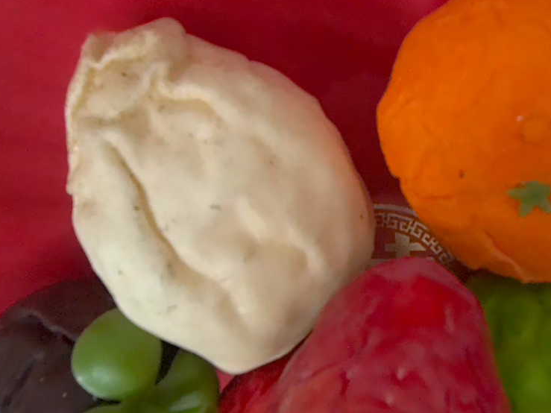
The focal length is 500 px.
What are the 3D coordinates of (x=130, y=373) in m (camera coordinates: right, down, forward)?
(-0.031, 0.036, 0.123)

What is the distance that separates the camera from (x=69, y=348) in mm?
131

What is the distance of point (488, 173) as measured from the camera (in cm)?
9.5

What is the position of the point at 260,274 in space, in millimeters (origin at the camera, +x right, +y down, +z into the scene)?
(-2, 14, 109)

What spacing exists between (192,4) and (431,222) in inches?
3.03

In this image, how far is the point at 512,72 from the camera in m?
0.087

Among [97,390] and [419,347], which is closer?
[419,347]

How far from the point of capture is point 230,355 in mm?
115

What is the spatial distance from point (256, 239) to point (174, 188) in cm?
1.9

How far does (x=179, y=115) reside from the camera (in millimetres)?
106

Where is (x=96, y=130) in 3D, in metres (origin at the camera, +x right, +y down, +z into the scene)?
(-0.034, -0.014, 0.109)

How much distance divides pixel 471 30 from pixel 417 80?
0.014m

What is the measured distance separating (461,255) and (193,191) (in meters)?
0.061

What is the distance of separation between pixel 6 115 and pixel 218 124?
64mm

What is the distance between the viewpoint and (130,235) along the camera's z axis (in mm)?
106

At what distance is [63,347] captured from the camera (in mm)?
132

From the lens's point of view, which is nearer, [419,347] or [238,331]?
[419,347]

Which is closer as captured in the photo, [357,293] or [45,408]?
[357,293]

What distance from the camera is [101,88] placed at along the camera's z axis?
112mm

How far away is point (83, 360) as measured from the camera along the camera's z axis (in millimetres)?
123
